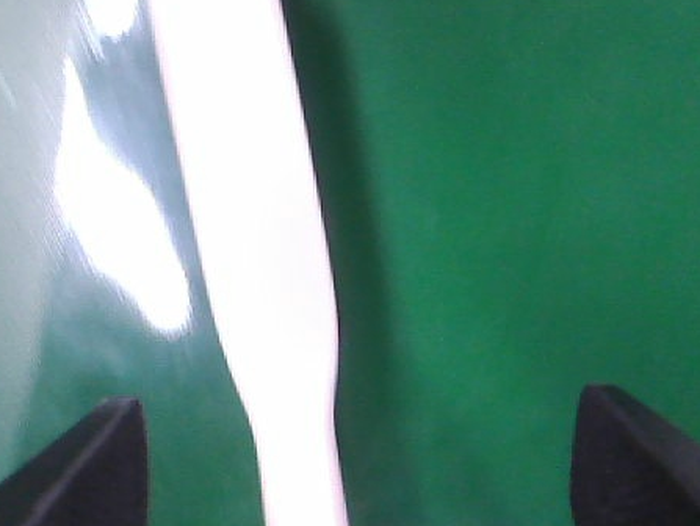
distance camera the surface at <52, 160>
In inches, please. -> 11.5
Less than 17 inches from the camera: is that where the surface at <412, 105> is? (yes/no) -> yes
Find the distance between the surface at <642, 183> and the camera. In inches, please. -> 11.4
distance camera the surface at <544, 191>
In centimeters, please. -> 28.9
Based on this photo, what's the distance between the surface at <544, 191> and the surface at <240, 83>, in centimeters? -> 12.2
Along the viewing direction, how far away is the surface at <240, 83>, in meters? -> 0.235
